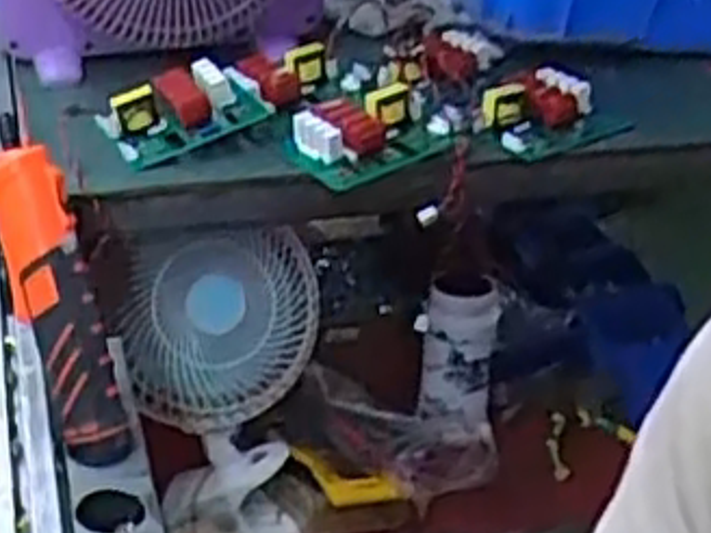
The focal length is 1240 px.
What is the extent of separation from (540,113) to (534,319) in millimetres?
424

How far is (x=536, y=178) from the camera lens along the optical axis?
3.393 feet

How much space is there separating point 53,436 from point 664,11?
0.72 meters

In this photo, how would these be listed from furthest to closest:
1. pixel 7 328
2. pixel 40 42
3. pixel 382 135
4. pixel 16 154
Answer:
pixel 40 42 > pixel 382 135 > pixel 7 328 > pixel 16 154

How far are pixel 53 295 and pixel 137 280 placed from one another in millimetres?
287

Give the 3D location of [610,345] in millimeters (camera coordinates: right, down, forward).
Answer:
(276, 87, 1419)

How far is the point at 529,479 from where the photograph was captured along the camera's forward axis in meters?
1.31

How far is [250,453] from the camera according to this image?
3.824 ft

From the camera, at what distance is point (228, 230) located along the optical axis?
99.6 cm

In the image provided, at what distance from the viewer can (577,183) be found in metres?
1.05

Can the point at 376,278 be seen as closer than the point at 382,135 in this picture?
No

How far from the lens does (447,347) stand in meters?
1.28

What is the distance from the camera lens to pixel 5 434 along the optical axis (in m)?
0.71

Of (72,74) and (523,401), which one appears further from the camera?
(523,401)

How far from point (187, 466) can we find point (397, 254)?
40.8 centimetres

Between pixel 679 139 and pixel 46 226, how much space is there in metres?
0.56

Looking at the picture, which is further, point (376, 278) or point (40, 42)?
point (376, 278)

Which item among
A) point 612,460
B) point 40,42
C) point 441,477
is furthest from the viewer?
point 612,460

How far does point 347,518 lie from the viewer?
1.16 metres

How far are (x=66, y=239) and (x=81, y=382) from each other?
8.6 centimetres

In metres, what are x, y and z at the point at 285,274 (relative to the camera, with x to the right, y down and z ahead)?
(-0.062, 0.007, 1.077)

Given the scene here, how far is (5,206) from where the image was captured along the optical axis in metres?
0.69

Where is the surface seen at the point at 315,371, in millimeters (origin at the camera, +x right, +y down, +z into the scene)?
(-40, 102, 1213)
